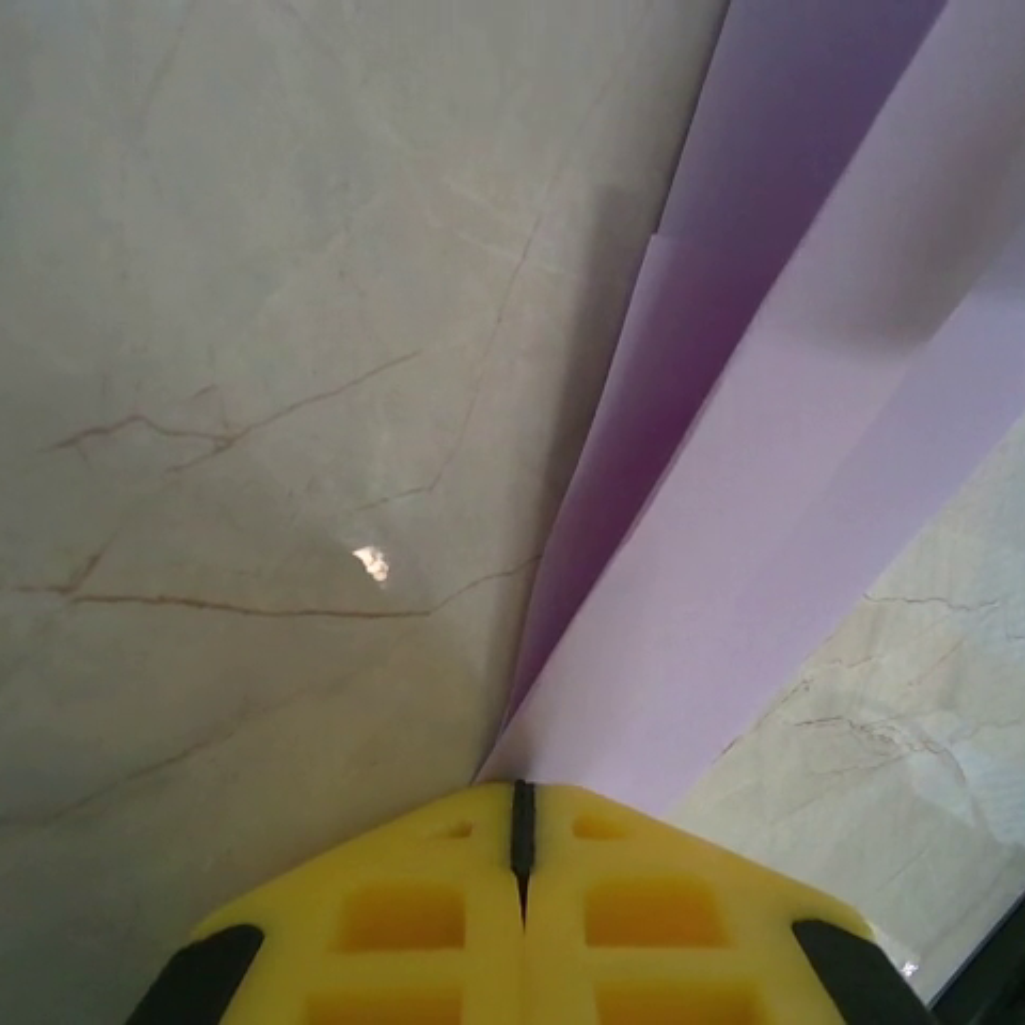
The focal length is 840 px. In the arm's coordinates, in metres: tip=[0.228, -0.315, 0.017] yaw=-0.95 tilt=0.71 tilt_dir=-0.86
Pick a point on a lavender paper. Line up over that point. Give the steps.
Lavender paper: pixel (848, 428)
Spot straight below the gripper: (505, 818)
Error right in the image ≈ 0.058 m
Error up in the image ≈ 0.036 m
Image right, in the arm's axes = (cos(yaw), sin(yaw)) = (cos(-0.95), sin(-0.95)) = (0.582, -0.813)
Image up, in the arm's axes = (-sin(yaw), cos(yaw)) = (0.813, 0.582)
Move = error right · image right + error up · image up = 0.058 · (0.582, -0.813) + 0.036 · (0.813, 0.582) = (0.063, -0.026) m
Goal = tip + move = (0.228, -0.315) + (0.063, -0.026) = (0.291, -0.341) m
Distance to move = √(0.063² + (-0.026)²) = 0.068 m
Lined up before the move (within 0.02 m)? 0.068 ≥ 0.02, so no
